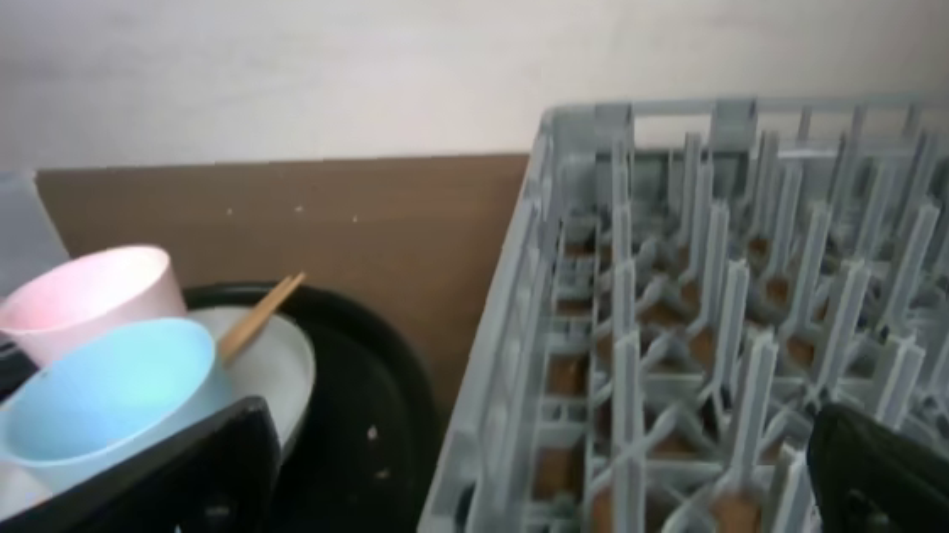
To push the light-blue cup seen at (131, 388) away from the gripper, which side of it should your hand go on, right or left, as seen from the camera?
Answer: right
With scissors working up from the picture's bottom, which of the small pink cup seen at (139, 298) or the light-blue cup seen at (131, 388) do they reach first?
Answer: the light-blue cup
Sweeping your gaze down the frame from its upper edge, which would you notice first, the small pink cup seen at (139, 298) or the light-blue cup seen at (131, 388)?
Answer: the small pink cup
